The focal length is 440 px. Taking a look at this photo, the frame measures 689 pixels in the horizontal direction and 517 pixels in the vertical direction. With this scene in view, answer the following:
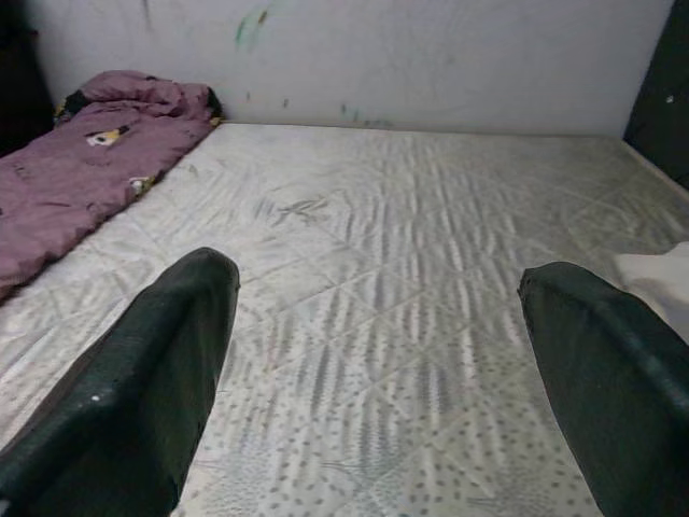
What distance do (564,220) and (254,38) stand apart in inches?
38.91

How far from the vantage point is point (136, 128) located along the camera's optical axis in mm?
1263

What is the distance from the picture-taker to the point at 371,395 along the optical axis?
55.5 centimetres

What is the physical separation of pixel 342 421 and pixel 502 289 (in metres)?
0.362

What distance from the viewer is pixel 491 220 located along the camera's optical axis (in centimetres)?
91.2

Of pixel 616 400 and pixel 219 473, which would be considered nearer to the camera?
pixel 616 400

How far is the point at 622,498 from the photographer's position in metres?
0.070

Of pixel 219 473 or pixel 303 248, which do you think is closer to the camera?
pixel 219 473

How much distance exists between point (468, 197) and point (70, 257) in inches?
32.18

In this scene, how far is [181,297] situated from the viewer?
7.3 centimetres

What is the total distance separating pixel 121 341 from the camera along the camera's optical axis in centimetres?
6.3

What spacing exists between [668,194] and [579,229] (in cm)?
30.8

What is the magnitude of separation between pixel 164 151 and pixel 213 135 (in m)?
0.209

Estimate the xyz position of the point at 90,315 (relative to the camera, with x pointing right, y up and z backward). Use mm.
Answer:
(-394, -93, -683)

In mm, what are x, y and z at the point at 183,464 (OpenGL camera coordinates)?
(-28, -37, -77)

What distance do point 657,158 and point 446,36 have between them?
2.085ft

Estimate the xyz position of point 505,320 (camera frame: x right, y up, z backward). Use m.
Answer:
(0.245, -0.099, -0.669)

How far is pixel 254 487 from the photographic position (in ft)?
1.511

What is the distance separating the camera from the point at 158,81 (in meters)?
1.343

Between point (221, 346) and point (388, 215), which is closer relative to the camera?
point (221, 346)

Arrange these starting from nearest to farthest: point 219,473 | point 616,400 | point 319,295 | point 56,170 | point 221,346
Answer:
1. point 616,400
2. point 221,346
3. point 219,473
4. point 319,295
5. point 56,170

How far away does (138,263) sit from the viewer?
794 millimetres

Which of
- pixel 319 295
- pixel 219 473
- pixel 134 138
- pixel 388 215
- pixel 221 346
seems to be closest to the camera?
pixel 221 346
